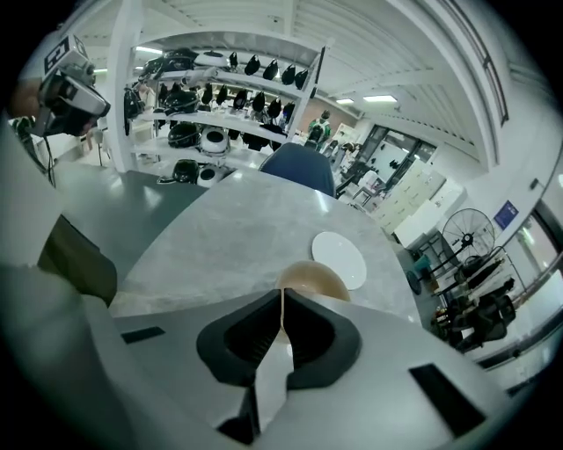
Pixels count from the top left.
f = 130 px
farther from camera (the spot at pixel (180, 305) vs the spot at pixel (277, 136)) = spot at pixel (277, 136)
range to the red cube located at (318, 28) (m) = no red cube in view
the bowl located at (314, 274) observed depth (m) = 0.2
